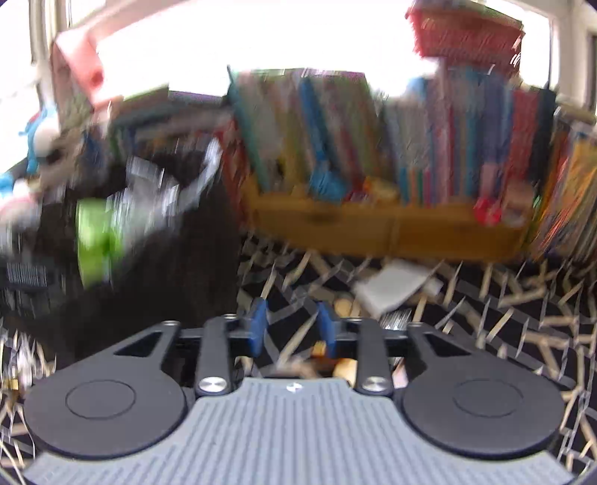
Depth estimate for point (372, 20), please. (in meters) No need to be exact. Use a full sentence. The camera is separated from point (372, 20) by 0.40m.
From where this photo was taken, how far away is point (128, 99) in meters? No need to be exact. Use a full sentence. Looking through the camera, point (128, 99) is about 0.41m away.
Point (490, 40) is how far from point (385, 139) in meters? No need to be exact. Use a full sentence. The distance from point (385, 139) to point (490, 40) is 0.25m.
